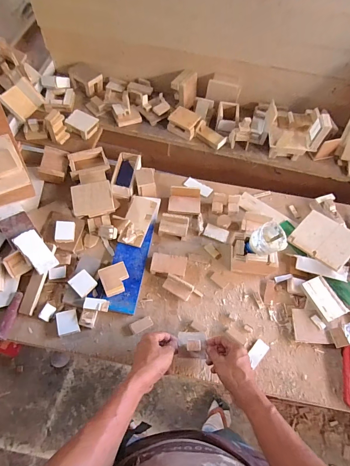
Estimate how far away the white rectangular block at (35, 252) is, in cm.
69.1
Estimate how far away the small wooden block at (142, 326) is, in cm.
65.5
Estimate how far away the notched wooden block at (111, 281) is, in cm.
68.5
